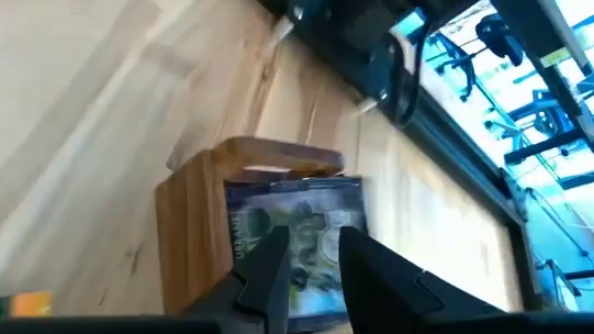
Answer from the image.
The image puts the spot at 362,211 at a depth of 16.6 cm.
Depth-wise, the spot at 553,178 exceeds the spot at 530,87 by 85.4 cm.
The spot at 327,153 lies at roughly 17.4 cm from the camera.
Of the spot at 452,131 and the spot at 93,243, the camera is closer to the spot at 93,243.
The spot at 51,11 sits 17.2 cm from the camera.
